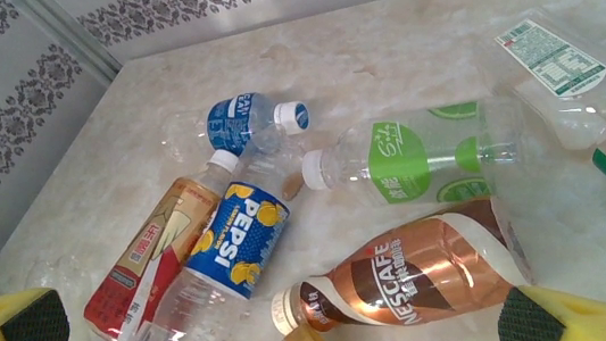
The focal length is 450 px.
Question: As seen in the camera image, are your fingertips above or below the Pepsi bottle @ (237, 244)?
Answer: below

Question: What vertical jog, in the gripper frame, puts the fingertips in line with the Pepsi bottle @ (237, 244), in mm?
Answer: 143 down

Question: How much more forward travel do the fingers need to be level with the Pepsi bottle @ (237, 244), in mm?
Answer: 199

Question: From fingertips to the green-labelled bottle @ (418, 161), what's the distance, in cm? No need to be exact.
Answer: 22

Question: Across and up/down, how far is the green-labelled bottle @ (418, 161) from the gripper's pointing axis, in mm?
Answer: 89 to the right, then 66 down

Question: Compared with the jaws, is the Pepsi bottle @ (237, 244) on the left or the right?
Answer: left

